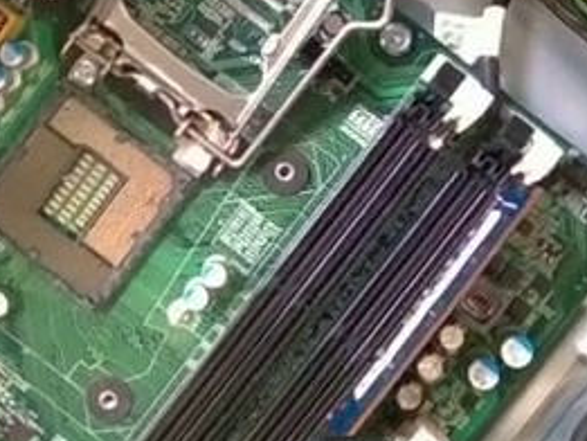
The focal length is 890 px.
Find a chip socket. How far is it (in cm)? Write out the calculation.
Location: (79, 199)
Edge pixels: (21, 150), (144, 245)
Span in pixels = √((144 - 21)² + (245 - 150)²) = 155 px
Real span ≈ 3.9 cm
Depth = focal length × real span / span in pixels = 890 × 3.9 / 155 = 22.4 cm
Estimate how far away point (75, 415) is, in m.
0.232
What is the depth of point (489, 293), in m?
0.220
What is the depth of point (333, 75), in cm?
21.8
